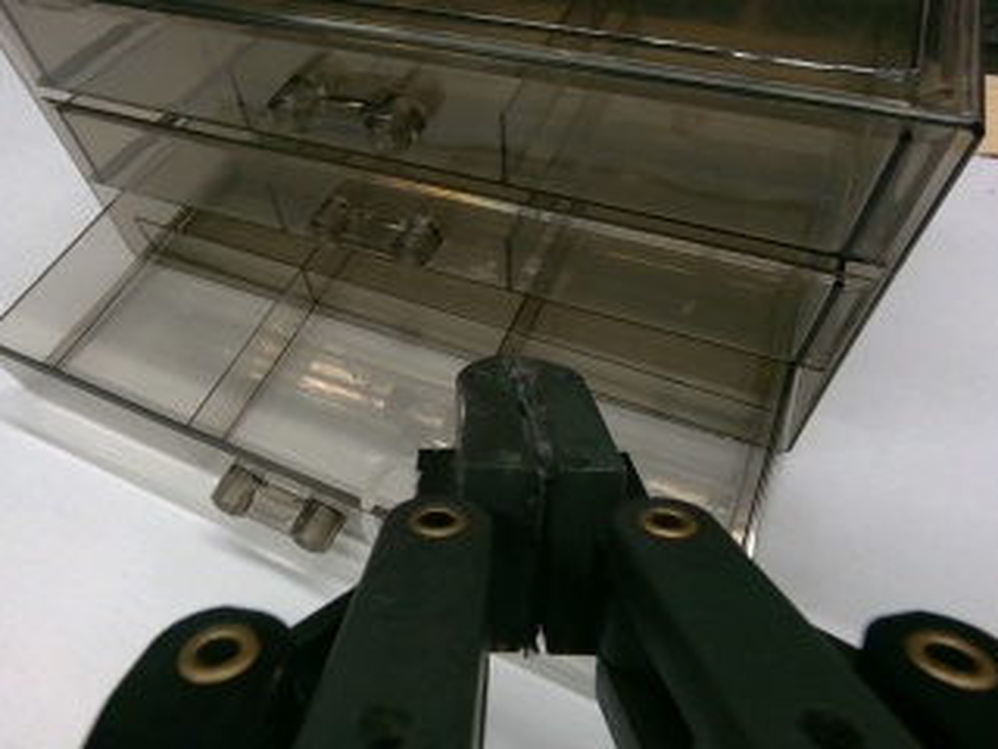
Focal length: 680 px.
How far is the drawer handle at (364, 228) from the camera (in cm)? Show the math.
Real size ~ 3.4 cm
Endpoints: (313, 217), (438, 245)
Size in pixels = sqrt((438 - 313)**2 + (245 - 217)**2) = 128 px
Depth = focal length * real size / size in pixels = 680 * 3.4 / 128 = 18.1 cm
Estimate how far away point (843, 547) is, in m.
0.169
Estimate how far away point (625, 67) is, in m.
0.122
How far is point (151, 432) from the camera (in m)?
0.191
